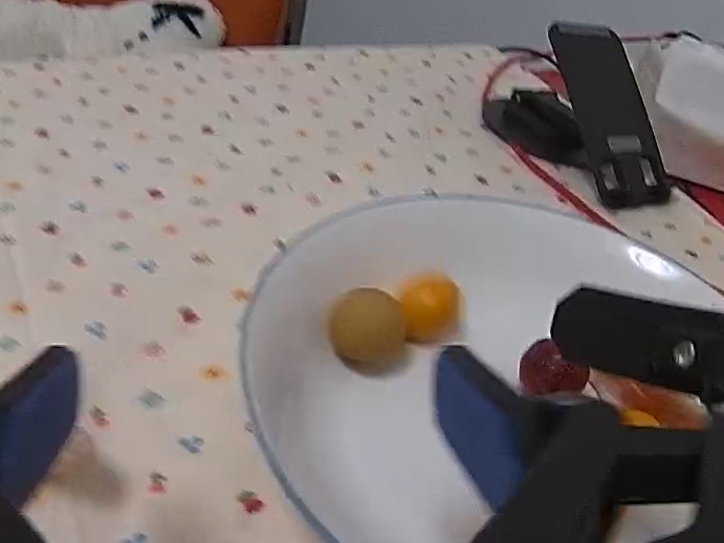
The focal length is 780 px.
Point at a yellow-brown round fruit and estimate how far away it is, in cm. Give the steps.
Location: (364, 324)
Edge pixels: (361, 288), (371, 365)
Span in pixels = √((371 - 361)² + (365 - 288)²) = 78 px
Actual span ≈ 2.7 cm
Depth = focal length · actual span / span in pixels = 780 · 2.7 / 78 = 27.0 cm
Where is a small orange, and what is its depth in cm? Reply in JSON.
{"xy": [428, 300], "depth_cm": 27.4}
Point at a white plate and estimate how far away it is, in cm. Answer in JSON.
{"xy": [358, 452], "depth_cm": 23.5}
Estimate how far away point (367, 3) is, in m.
1.67
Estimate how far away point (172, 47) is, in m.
0.68
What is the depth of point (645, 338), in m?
0.14
